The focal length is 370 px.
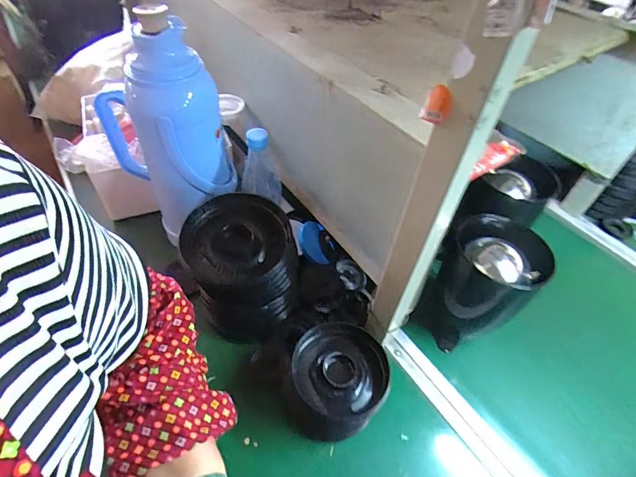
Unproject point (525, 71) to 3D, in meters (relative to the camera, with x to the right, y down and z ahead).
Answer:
(0.279, -0.224, 0.499)

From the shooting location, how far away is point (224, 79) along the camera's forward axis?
810 millimetres

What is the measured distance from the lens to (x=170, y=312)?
1.216 feet

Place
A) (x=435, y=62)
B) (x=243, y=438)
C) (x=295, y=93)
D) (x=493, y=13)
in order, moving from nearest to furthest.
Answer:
(x=493, y=13), (x=243, y=438), (x=435, y=62), (x=295, y=93)

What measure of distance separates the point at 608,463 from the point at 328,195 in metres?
0.56

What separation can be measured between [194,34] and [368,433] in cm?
83.2

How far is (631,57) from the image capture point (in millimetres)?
601

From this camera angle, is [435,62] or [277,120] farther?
[277,120]

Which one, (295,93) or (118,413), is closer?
(118,413)

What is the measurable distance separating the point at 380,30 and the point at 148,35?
0.37 metres

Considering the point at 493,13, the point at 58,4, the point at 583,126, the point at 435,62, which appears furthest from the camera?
the point at 58,4

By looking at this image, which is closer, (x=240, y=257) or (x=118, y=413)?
(x=118, y=413)

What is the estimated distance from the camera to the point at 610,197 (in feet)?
2.61

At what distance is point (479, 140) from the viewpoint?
0.32m

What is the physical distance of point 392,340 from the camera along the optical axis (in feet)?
1.94

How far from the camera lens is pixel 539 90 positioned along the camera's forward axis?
0.68 metres

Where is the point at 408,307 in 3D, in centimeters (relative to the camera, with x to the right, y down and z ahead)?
(13.1, 9.9, 53.5)

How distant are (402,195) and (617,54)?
1.559ft

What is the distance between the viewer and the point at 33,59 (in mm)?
1196

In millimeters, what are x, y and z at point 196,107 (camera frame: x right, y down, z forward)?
(-172, -186, 526)

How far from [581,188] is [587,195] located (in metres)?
0.02

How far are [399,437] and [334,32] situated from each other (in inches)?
25.32

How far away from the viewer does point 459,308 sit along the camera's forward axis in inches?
22.69
